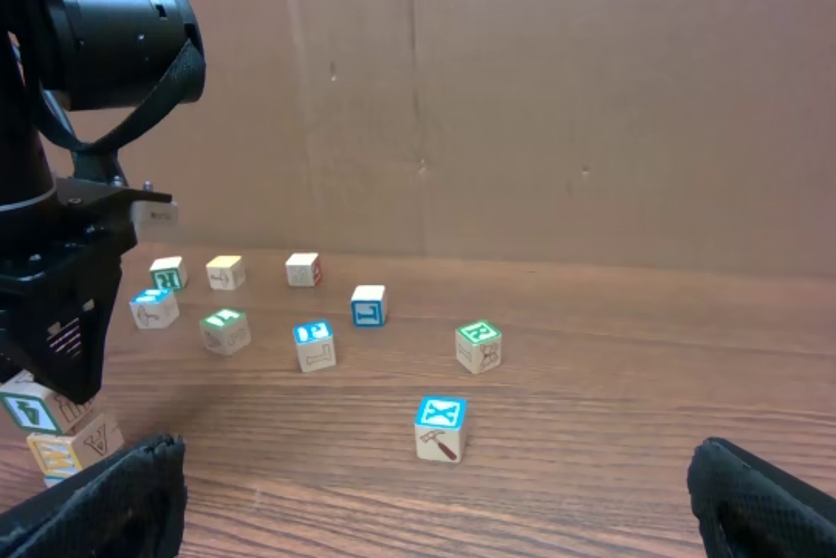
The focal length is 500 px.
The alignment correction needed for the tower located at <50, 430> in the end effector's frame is 22.2 centimeters left and 12.0 centimeters down.
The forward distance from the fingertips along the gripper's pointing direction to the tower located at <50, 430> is 14.1 centimeters.
